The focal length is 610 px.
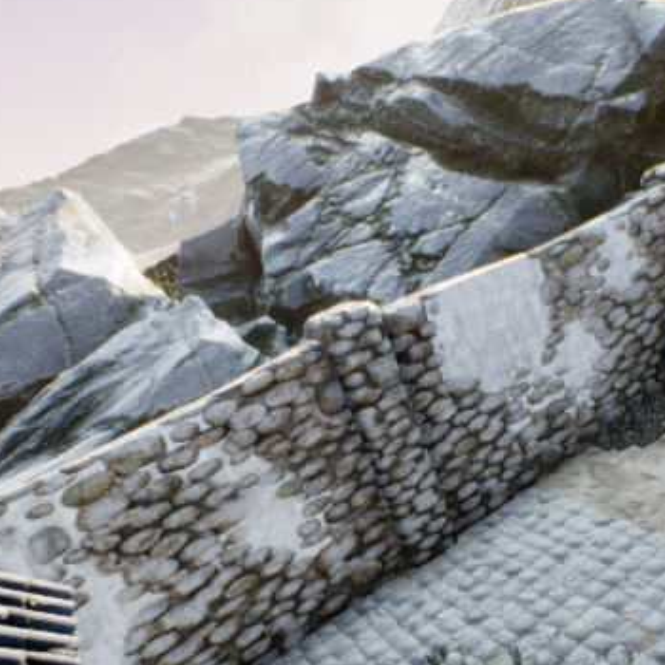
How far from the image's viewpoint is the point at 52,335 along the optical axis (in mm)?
14269

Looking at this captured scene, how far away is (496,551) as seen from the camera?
22.4 ft

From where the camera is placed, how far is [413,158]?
13.4 metres

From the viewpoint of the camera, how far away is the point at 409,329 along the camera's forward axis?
708 centimetres

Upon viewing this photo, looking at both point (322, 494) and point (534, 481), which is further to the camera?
point (534, 481)

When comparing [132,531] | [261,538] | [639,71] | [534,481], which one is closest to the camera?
[132,531]

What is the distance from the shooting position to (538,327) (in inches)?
310

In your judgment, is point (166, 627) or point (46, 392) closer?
point (166, 627)

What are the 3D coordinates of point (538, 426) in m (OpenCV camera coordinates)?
(2.84, 1.29, 7.94)

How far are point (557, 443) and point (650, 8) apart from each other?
9.72 metres

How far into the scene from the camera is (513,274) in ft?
25.2

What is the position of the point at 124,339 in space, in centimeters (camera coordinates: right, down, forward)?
(-405, 24, 1289)

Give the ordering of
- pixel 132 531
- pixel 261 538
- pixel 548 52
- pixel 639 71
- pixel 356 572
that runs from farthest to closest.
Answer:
1. pixel 548 52
2. pixel 639 71
3. pixel 356 572
4. pixel 261 538
5. pixel 132 531

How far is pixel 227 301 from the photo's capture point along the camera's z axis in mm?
18589

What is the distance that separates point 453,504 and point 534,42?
35.8 feet

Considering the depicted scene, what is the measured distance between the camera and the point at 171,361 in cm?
1072

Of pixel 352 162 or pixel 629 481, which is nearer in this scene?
pixel 629 481

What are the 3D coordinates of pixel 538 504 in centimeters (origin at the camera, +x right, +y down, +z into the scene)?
(270, 225, 744)

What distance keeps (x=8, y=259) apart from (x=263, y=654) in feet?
47.0

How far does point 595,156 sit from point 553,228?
6.42 ft

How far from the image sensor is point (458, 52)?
49.1 ft

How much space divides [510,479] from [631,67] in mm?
8662

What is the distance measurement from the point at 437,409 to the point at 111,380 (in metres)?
6.65
